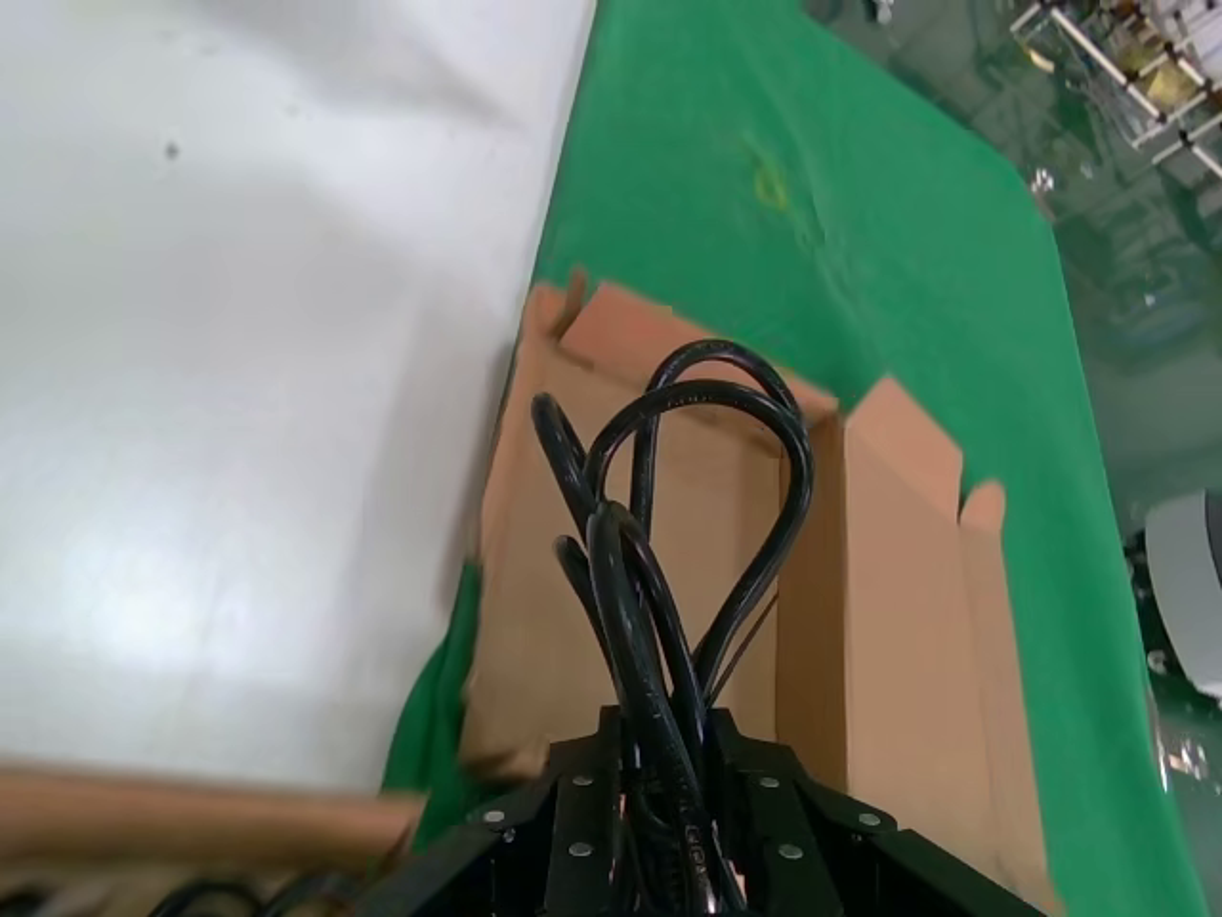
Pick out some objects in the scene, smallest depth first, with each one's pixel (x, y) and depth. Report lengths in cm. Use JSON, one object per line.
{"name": "green cloth", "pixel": [424, 746], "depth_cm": 31.7}
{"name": "open cardboard box", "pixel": [886, 658], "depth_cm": 41.9}
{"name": "green cloth", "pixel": [737, 167], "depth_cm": 59.4}
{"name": "metal wire rack", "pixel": [1150, 67], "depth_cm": 370.7}

